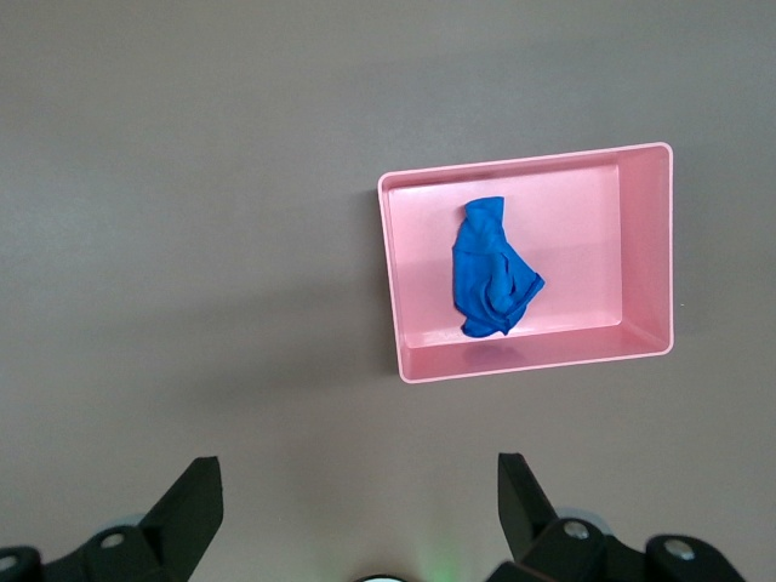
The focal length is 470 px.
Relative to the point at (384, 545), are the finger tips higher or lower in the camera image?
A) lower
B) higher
B
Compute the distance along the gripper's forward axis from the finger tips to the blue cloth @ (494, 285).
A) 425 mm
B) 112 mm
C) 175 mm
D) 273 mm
A
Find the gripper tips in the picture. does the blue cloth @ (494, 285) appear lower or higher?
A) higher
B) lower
A
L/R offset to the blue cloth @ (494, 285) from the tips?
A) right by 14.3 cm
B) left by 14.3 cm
A
